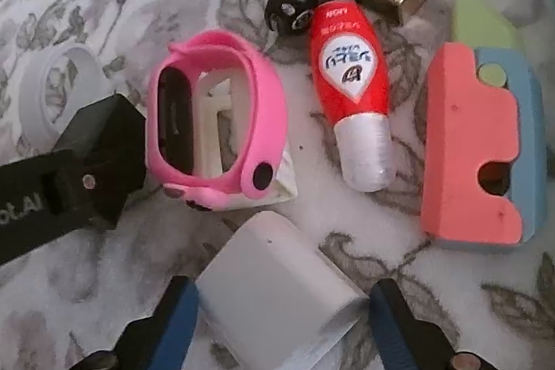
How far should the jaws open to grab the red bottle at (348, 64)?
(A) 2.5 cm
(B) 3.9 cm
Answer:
(A)
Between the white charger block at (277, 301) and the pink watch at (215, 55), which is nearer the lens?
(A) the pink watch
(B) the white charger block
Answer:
(B)
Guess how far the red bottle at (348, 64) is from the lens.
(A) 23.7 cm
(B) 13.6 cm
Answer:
(B)
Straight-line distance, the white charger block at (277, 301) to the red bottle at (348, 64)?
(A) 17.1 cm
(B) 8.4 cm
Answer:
(B)
